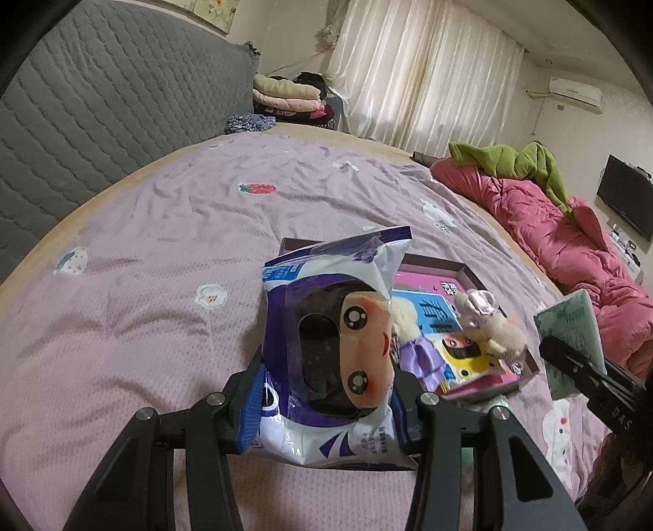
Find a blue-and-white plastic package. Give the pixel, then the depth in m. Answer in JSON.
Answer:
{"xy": [331, 339], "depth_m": 0.091}

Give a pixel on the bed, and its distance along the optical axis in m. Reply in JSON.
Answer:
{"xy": [163, 204], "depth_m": 0.353}

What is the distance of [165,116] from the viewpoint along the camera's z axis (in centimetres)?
52.6

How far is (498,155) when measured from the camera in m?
0.793

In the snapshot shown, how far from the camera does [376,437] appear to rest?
0.243 ft

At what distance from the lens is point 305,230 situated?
0.392m

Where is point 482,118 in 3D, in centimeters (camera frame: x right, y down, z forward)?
(191.2, -201.0, 205.7)

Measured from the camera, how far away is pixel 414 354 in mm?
199

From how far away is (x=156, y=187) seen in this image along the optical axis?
1.257 ft

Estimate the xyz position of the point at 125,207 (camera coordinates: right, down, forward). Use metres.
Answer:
(-0.346, -0.137, 0.321)

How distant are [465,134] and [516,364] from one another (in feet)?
10.333

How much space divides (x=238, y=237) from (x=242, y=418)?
0.306 m

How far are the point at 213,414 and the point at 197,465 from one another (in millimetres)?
22

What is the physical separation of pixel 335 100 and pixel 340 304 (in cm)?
270.0

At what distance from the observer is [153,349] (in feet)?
0.612

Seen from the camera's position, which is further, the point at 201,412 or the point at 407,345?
the point at 407,345

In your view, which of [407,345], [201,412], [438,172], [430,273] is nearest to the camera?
[201,412]

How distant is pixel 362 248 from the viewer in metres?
0.101

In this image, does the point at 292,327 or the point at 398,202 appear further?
the point at 398,202
